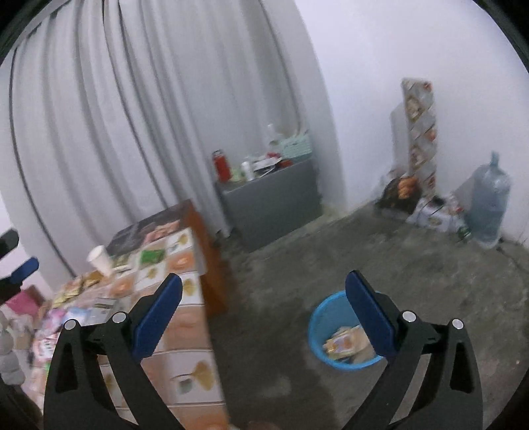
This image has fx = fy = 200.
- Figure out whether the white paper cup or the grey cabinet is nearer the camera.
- the white paper cup
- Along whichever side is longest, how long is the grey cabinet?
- 572mm
